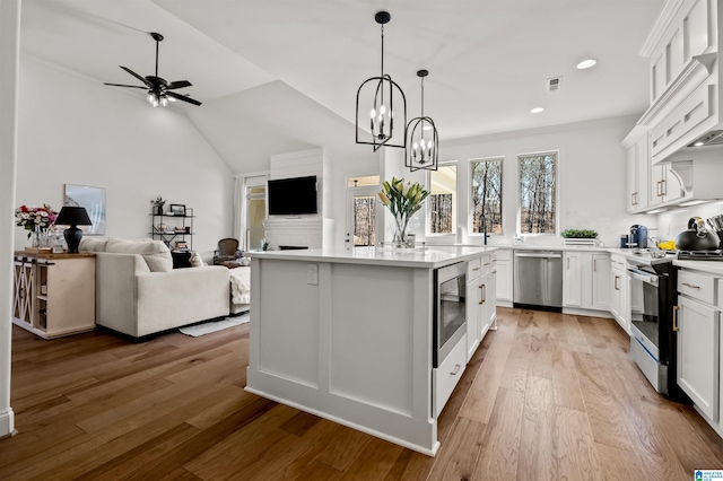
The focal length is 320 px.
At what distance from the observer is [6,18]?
5.42 feet

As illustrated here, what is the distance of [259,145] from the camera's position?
24.0ft

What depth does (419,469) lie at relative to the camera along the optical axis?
1.46m

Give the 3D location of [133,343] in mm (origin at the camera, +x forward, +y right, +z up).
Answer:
(3098, -2178, -989)

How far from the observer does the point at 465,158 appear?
579 centimetres

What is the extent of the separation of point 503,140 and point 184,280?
520 centimetres

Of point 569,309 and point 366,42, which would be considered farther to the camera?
point 569,309

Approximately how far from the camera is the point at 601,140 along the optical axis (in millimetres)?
4781

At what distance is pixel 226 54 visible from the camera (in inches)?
180

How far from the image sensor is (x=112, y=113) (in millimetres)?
6000

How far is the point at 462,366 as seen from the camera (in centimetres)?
227

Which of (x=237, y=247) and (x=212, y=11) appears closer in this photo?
(x=212, y=11)

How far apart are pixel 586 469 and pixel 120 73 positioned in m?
7.50

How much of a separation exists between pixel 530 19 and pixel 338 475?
3408 millimetres

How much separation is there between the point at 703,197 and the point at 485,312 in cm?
192

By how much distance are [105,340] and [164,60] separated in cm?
400

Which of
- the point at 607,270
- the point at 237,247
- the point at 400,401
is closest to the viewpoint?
the point at 400,401

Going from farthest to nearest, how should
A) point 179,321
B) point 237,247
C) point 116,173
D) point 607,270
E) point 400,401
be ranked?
point 237,247 → point 116,173 → point 607,270 → point 179,321 → point 400,401

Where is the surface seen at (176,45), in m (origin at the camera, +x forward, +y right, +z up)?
(4.38, -2.50, 2.63)

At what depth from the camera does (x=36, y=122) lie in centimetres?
508

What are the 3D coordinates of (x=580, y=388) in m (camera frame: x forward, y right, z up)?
(2.25, 1.52, -1.03)

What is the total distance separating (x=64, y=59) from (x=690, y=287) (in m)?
7.88

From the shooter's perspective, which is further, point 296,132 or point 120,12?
point 296,132
